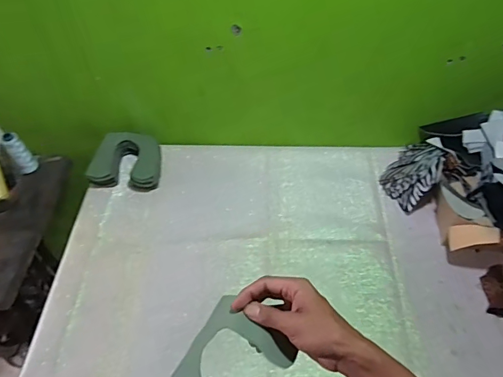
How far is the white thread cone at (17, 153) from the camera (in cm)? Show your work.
Endpoints: (5, 132), (31, 173)
Real size ≈ 11.6 cm
Size in the image = √((31 - 5)² + (173 - 132)²) = 49 px
Focal length ≈ 420 px
Depth = focal length × real size / size in the image = 420 × 11.6 / 49 = 99.4 cm
